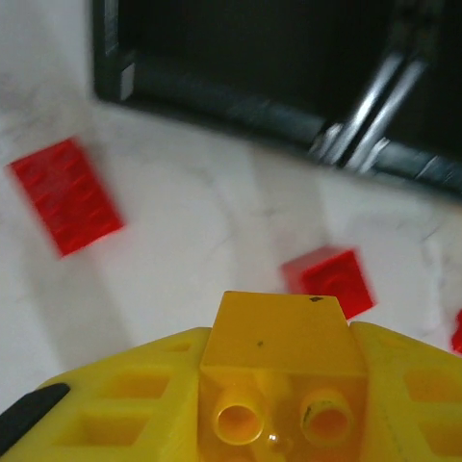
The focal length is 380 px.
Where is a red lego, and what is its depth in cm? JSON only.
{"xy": [57, 177], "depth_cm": 16.9}
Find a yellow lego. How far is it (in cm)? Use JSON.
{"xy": [285, 382], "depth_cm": 7.2}
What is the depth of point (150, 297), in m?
0.20
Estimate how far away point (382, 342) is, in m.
0.08
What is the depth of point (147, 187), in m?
0.20
